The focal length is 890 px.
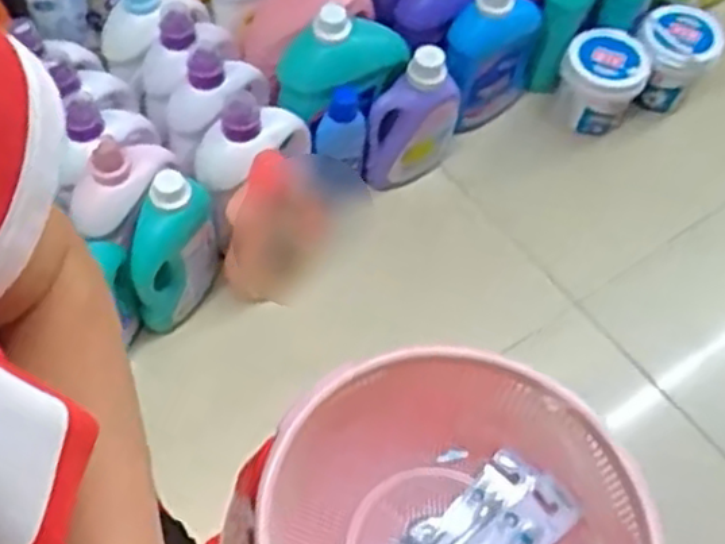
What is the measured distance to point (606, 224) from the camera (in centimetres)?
157.2

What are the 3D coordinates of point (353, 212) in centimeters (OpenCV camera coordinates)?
(-2.1, -11.0, 164.1)

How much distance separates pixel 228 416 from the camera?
4.437 ft

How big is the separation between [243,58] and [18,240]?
4.164 feet

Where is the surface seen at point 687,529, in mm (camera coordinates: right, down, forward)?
(495, 396, 1445)

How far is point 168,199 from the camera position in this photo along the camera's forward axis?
1.241 meters

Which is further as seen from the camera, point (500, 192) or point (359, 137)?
point (500, 192)

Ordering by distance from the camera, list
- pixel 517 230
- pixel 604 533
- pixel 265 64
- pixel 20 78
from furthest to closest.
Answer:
pixel 517 230 → pixel 265 64 → pixel 604 533 → pixel 20 78

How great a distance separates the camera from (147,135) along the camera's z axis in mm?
1422

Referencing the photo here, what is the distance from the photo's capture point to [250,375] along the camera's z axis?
137.3 cm

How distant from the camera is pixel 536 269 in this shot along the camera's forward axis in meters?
1.630

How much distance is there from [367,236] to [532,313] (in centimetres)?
32.8

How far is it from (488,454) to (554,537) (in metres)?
0.091

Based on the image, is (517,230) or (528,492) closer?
(528,492)

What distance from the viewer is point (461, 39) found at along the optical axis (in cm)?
155.0

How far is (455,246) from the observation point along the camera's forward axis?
1672 mm

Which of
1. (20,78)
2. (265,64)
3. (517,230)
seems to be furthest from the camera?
(517,230)

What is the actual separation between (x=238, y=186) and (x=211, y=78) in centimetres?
19.7

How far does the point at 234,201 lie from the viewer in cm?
131.3

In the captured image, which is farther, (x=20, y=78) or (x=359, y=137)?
(x=359, y=137)

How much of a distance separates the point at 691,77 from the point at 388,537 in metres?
1.198

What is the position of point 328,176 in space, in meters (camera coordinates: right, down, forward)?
(-0.063, -0.170, 1.571)

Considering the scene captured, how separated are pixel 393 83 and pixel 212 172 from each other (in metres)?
0.331
